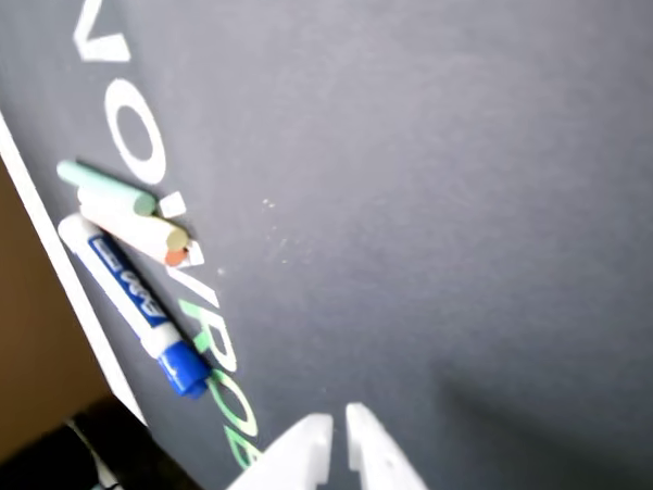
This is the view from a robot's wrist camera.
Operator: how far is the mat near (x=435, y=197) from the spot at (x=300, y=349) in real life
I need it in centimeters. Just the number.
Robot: 7.7
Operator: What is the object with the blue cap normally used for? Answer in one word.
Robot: Writing
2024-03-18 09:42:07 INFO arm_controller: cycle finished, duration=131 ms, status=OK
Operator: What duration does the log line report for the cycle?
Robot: The log line reports a cycle duration of 131 ms.
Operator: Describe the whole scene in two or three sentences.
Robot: A dark grey surface with white and green lettering fills most of the view, with a white edge on the left. A white and blue marker lies on it beside a few chalk-like sticks, including a pale green one and a cream one. Two pale gripper fingers reach in from the bottom, and a brown area and a dark corner are visible at the lower left.
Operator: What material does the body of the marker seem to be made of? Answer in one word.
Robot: Plastic
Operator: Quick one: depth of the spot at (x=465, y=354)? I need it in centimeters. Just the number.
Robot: 8.4
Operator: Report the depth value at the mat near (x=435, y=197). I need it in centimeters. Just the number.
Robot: 7.4
